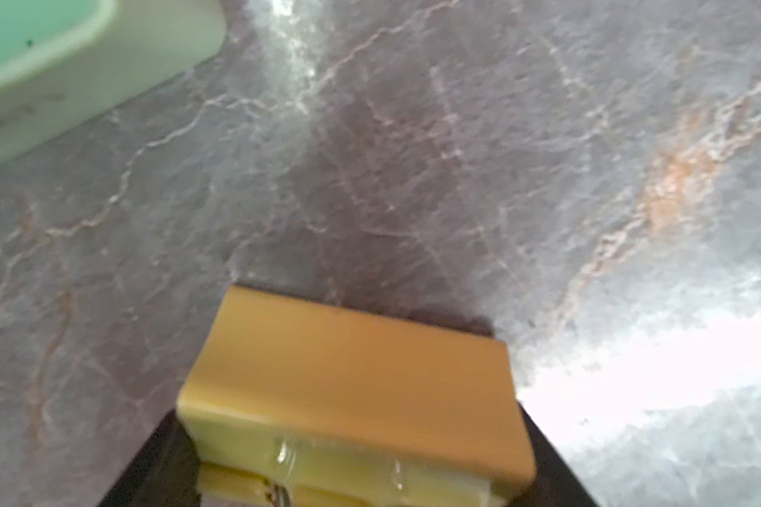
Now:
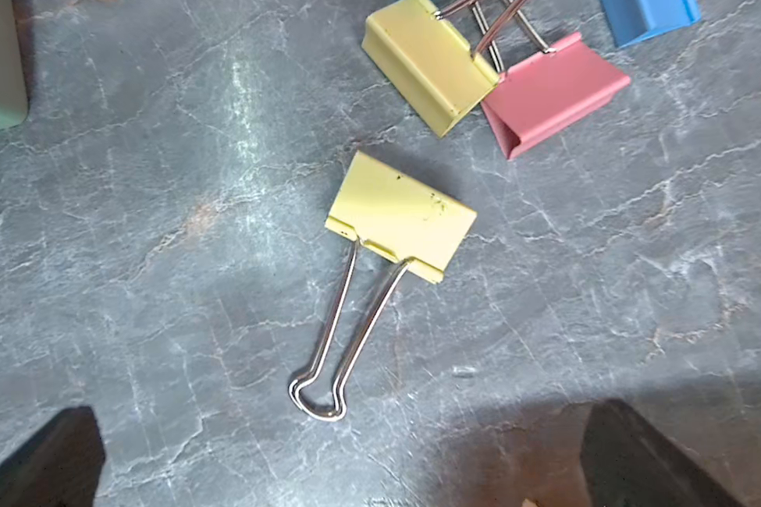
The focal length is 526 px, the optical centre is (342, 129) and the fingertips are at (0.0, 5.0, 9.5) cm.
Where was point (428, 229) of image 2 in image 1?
out of view
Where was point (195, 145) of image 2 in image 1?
[636, 15]
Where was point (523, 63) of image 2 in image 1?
out of view
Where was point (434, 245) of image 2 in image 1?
out of view
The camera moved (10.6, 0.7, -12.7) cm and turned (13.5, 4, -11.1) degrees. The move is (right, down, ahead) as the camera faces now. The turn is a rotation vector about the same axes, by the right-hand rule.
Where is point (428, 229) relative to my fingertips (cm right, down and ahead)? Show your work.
In image 1: out of view, so can't triangulate
Depth ≈ 20.3 cm
Right of the camera ≈ 3.3 cm
Down from the camera ≈ 3.6 cm
From the fingertips = (right, down, depth) - fingertips = (3.3, 3.6, 20.3) - (0.0, 5.0, 9.5) = (3.3, -1.4, 10.8) cm
Between the fingers? no
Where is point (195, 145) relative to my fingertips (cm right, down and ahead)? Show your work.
In image 1: (636, 15)
Lens distortion: small
With the camera's turn undone = (636, 15) rotated by (-13.5, -4, 11.1) degrees = (591, 194)
Disparity in x = 591 - 195 = 396 px
Pixels from centre = 591 - 342 = 249 px
Depth = (focal length · move right - pixels from centre · move ahead) / disparity = (526 · 10.6 - 249 · (-12.7)) / 396 = (5575.6 - (-3162.3)) / 396 = 8737.9 / 396 = 22.1 cm
Right of the camera = (x - centre x) · depth / focal length = (195 - 342) · 22.1 / 526 = -6.2 cm
Down from the camera = (y - centre y) · depth / focal length = (145 - 129) · 22.1 / 526 = 0.7 cm
From the fingertips = (right, down, depth) - fingertips = (-6.2, 0.7, 22.1) - (0.0, 5.0, 9.5) = (-6.2, -4.3, 12.6) cm
Between the fingers? no
